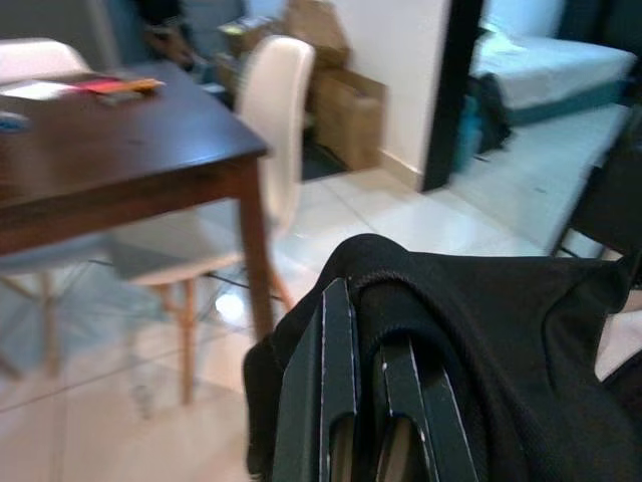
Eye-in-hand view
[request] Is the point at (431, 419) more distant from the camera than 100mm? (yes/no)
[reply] no
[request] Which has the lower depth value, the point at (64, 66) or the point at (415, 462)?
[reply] the point at (415, 462)
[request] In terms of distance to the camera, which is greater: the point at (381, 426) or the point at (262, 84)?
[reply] the point at (262, 84)
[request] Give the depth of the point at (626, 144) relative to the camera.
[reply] 928mm
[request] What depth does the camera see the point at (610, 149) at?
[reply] 969mm
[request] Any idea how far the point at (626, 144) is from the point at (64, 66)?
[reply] 1379mm
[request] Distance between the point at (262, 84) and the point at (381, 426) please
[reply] 954mm
